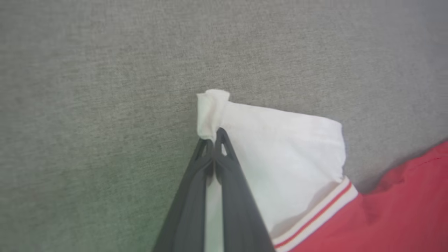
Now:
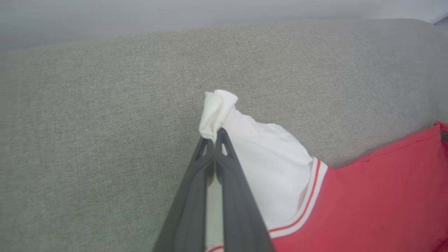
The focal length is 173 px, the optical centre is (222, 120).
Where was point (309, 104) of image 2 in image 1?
[338, 95]
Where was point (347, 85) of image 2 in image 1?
[388, 70]
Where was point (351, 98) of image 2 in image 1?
[390, 89]
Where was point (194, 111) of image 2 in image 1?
[169, 96]
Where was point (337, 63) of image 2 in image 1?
[380, 37]
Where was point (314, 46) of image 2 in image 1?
[354, 7]
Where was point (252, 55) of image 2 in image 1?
[268, 10]
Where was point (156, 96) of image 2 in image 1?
[107, 67]
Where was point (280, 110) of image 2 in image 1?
[298, 101]
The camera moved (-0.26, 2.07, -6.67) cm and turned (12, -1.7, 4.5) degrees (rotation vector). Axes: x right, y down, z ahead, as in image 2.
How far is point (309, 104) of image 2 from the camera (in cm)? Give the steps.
Match in image 1: (338, 95)
Lens distortion: small
Corrected for the turn = (338, 95) rotated by (-12, 1.7, -4.5) degrees = (343, 122)
Disparity in x = 343 - 309 = 34 px
Pixels from centre = 343 - 222 = 121 px
Depth = (focal length × move right - pixels from centre × move ahead) / disparity = (173 × (-0.26) - 121 × (-6.67)) / 34 = (-44.98 - (-807.07)) / 34 = 762.09 / 34 = 22.4 cm
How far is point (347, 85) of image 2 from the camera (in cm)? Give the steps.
Match in image 1: (388, 70)
Lens distortion: too large to triangulate
Estimated depth ≈ 24.5 cm
